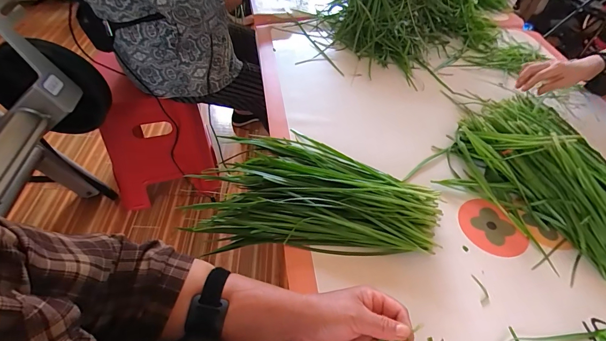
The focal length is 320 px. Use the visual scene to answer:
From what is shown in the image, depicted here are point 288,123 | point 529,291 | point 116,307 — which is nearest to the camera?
point 116,307

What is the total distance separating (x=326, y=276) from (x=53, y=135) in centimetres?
131.3

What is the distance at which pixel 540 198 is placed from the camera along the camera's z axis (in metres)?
0.476

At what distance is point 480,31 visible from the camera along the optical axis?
81.4cm

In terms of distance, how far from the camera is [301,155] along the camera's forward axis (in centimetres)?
50.7

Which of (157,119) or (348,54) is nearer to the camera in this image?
(348,54)

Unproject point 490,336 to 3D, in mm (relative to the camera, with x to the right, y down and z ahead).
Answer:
(216, 191, 374)

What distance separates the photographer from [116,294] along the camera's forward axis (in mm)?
298

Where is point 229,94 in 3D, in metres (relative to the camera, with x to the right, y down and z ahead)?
(-0.221, -0.227, 0.973)

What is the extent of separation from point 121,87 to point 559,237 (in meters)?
1.087

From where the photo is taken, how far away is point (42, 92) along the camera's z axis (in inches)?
25.68

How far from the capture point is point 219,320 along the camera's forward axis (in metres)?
0.321

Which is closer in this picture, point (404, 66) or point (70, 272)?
point (70, 272)

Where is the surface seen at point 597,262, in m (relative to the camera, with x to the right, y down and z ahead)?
(0.397, 0.125, 0.438)

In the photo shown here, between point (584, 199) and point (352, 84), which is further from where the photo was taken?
point (352, 84)

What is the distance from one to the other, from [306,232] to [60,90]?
24.34 inches

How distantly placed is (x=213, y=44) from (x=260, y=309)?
2.542 ft

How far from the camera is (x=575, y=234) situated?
448 mm

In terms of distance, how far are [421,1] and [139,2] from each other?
0.639m

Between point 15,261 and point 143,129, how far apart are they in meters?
0.859

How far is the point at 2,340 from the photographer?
7.70 inches

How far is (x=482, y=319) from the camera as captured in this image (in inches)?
15.18

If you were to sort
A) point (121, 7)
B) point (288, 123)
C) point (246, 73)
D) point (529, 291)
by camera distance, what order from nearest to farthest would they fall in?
1. point (529, 291)
2. point (288, 123)
3. point (121, 7)
4. point (246, 73)
